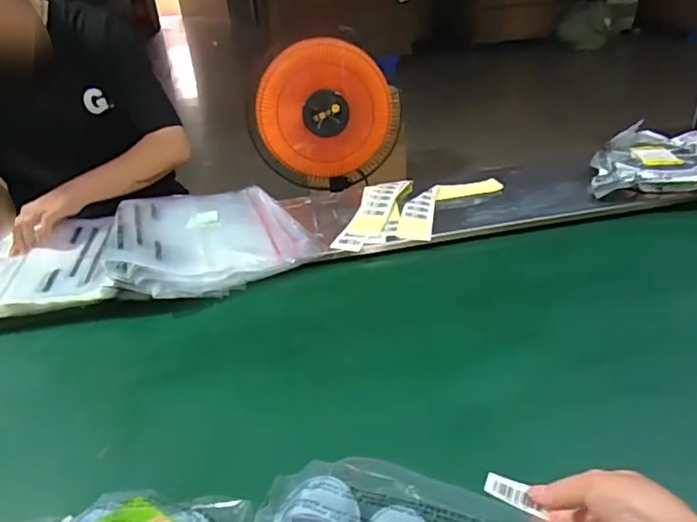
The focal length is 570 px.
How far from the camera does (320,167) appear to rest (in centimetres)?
117.6

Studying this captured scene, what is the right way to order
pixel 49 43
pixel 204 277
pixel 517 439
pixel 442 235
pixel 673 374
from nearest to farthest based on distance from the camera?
pixel 517 439
pixel 673 374
pixel 204 277
pixel 442 235
pixel 49 43

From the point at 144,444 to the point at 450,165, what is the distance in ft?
7.678

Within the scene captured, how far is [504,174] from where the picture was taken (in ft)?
3.559

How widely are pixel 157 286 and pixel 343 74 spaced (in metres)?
0.581

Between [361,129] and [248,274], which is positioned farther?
[361,129]

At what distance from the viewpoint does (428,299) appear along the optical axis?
0.803 metres

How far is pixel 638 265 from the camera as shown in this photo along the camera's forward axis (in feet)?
3.074

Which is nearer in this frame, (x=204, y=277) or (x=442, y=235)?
(x=204, y=277)

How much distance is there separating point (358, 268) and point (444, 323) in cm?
17.1

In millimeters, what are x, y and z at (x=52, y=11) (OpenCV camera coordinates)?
(-523, -441, 1002)

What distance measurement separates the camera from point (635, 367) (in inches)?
27.89

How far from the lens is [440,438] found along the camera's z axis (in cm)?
59.6

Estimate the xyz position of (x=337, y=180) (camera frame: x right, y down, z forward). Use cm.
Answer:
(-2.6, -19.1, 134.7)

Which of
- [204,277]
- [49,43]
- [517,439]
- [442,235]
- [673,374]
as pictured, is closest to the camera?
[517,439]

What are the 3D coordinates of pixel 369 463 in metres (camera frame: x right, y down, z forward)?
(0.019, 0.188, 0.525)

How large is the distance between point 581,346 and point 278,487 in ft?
1.425

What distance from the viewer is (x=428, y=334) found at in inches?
28.57

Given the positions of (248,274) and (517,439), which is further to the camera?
(248,274)

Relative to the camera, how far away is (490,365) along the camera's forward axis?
675mm

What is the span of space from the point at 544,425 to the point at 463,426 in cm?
8.7

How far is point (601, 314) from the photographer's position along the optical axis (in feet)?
2.690

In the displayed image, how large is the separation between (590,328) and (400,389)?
30.9cm
